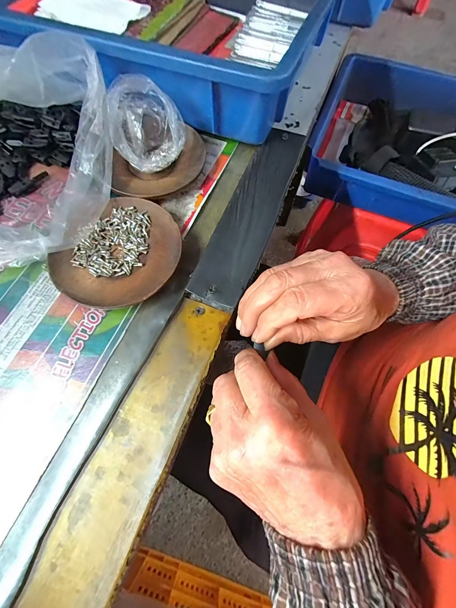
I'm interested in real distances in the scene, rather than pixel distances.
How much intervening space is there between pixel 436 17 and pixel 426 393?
2.621 m

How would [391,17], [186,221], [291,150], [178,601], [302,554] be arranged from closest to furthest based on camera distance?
[302,554]
[186,221]
[291,150]
[178,601]
[391,17]

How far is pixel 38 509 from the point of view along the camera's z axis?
0.602 feet

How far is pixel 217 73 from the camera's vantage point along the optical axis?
234 mm

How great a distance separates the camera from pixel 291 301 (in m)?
0.172

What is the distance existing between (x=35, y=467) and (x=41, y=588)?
7.0 centimetres

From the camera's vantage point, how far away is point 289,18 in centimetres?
36.8

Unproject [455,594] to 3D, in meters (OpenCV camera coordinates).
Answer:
(0.124, 0.159, 0.146)

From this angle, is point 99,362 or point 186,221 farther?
point 186,221

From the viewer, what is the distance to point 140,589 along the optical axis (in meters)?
0.551

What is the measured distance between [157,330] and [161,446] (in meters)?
0.088

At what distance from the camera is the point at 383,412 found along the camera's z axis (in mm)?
233

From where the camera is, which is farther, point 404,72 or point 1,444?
point 404,72

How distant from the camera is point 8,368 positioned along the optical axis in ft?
0.721

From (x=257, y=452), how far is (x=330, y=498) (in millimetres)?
45

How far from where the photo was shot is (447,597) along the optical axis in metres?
0.149

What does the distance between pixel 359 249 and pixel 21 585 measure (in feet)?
1.937

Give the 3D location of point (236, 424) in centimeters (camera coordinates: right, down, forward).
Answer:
(0.5, 6.6, 14.7)

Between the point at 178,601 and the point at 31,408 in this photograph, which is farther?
the point at 178,601

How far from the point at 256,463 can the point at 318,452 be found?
33mm

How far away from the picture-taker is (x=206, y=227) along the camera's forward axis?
27.2 cm

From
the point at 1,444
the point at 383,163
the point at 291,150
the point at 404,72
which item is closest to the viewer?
the point at 1,444

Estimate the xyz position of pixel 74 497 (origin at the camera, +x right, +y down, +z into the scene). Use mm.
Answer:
(-108, 135, 187)
